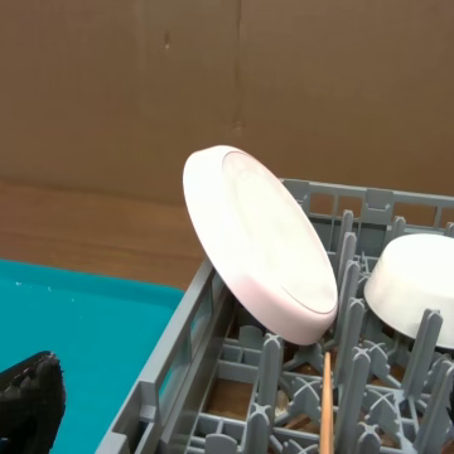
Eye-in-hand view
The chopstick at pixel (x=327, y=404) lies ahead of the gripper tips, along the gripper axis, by 5.1 in.
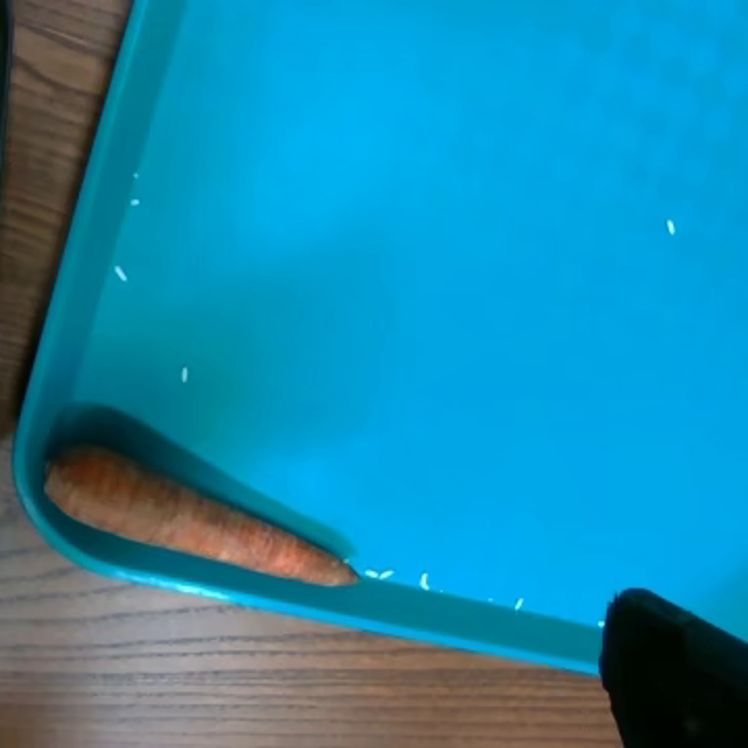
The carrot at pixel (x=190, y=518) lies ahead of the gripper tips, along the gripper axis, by 4.8 in.
